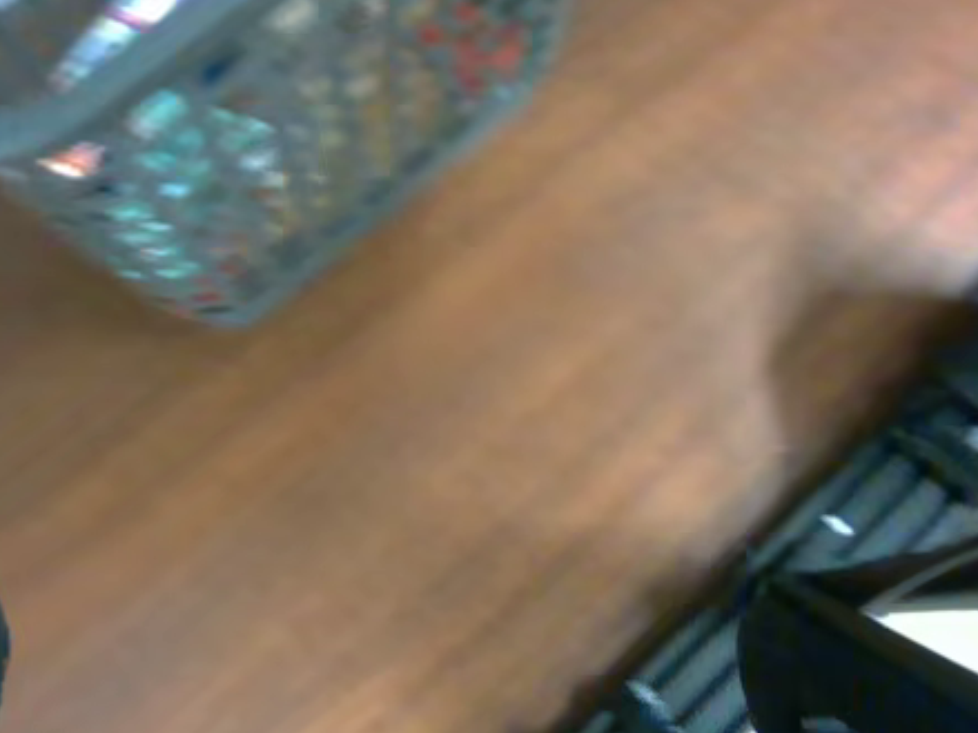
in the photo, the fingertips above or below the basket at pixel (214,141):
below
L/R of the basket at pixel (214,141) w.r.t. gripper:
left
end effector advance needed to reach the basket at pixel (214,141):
11 in
